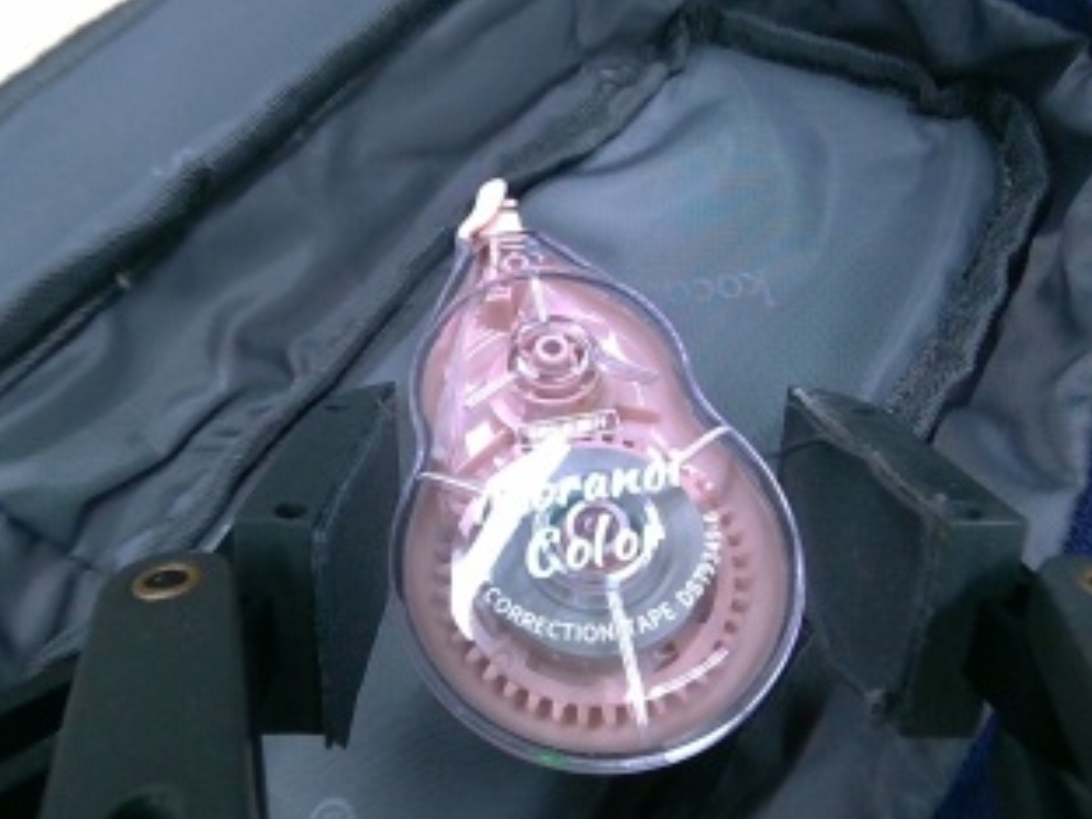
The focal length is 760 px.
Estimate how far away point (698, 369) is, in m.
0.150
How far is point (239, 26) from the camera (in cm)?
16.5
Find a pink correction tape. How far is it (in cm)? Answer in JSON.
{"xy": [596, 558], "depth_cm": 8.7}
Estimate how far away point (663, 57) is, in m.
0.187
